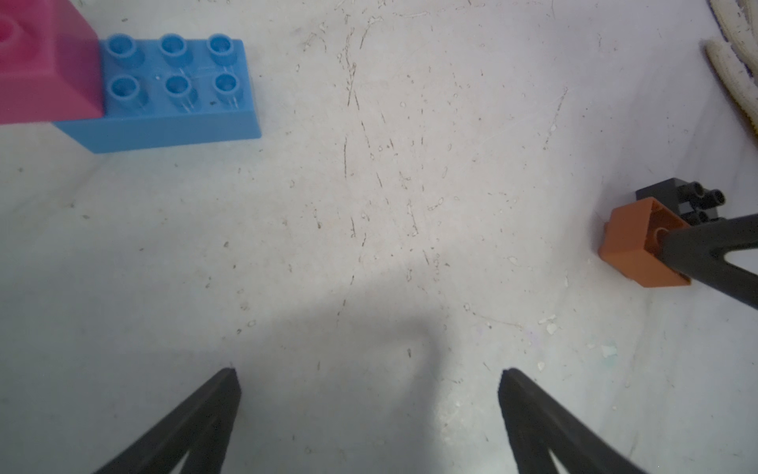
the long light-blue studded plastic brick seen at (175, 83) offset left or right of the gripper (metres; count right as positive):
-0.072
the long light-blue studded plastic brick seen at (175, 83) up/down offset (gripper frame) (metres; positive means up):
0.090
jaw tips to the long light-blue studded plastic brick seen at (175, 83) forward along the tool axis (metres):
0.047
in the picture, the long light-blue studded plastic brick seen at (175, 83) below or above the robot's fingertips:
above
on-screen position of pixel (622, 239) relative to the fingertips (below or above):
above
